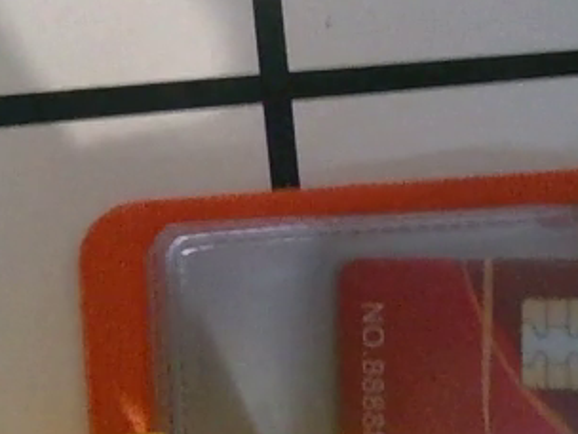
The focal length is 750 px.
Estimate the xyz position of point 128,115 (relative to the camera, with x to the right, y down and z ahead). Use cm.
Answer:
(-2.0, -1.3, 9.2)

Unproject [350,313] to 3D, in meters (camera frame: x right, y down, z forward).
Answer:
(0.008, 0.012, 0.098)

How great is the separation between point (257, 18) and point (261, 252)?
0.030 meters

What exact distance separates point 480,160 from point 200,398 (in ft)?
0.166

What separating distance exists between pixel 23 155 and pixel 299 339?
4.2 centimetres

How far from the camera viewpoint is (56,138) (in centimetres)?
9.0

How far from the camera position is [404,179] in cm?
10.5

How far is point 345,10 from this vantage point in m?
0.101

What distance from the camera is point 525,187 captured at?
10.9cm

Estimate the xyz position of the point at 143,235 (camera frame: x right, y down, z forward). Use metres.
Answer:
(-0.018, 0.002, 0.093)

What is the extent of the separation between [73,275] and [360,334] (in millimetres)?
37

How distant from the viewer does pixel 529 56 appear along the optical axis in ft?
0.363

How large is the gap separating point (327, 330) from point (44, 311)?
0.036m

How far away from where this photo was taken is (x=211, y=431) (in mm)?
97

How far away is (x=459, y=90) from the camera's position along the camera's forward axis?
0.352ft

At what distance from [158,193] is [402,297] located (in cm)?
3.3

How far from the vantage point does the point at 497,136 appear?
110 mm

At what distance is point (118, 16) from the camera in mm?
91
